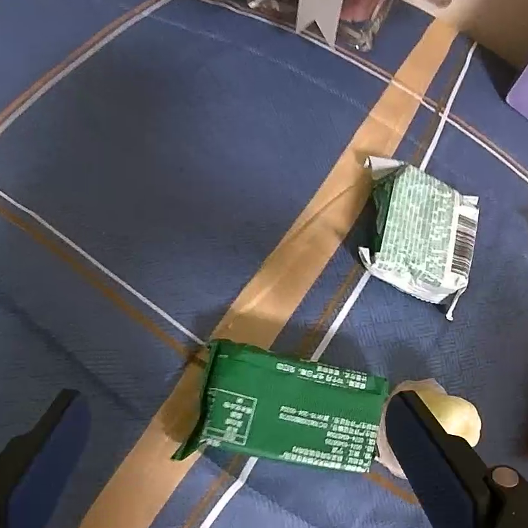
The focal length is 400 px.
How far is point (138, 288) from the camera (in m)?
0.183
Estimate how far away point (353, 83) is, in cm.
24.1
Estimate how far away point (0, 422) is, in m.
0.157
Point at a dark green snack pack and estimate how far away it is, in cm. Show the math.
Location: (264, 403)
Edges: (272, 458), (295, 358)
Apparent size = √((295 - 272)² + (458 - 358)²) = 103 px
Physical size ≈ 4.0 cm
Depth = focal length · physical size / apparent size = 400 · 4.0 / 103 = 15.5 cm
